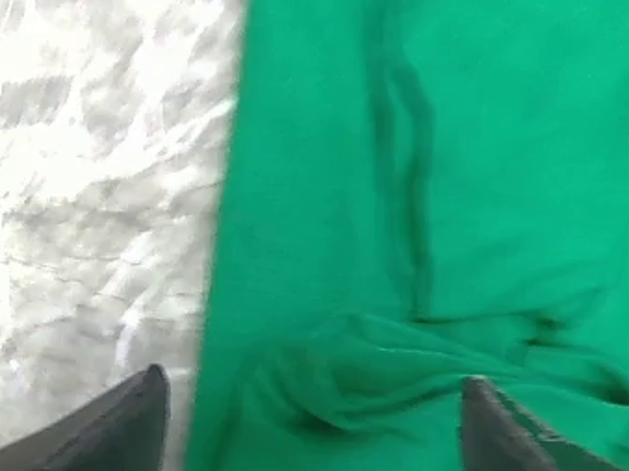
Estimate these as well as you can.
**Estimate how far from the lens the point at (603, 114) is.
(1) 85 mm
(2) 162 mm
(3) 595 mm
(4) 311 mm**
4

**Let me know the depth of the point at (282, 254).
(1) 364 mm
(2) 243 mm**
2

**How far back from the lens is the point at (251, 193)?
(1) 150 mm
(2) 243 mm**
2

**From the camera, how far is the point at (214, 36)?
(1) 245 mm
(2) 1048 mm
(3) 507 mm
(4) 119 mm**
1

